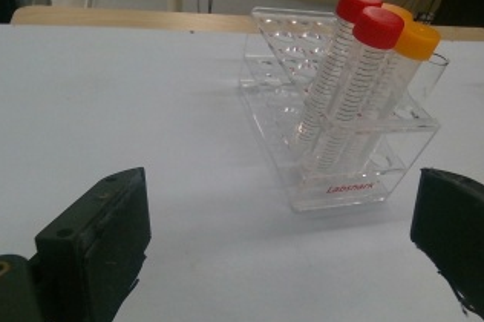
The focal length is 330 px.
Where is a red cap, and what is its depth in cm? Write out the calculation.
Pixel: (379, 28)
Opposite edges: (357, 18), (398, 37)
Size in the image = √((398 − 357)² + (37 − 18)²) = 45 px
Physical size ≈ 2.0 cm
Depth = focal length × physical size / size in the image = 330 × 2.0 / 45 = 14.7 cm
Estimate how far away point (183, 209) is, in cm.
21.5
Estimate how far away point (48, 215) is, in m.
0.196
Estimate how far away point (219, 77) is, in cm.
33.0
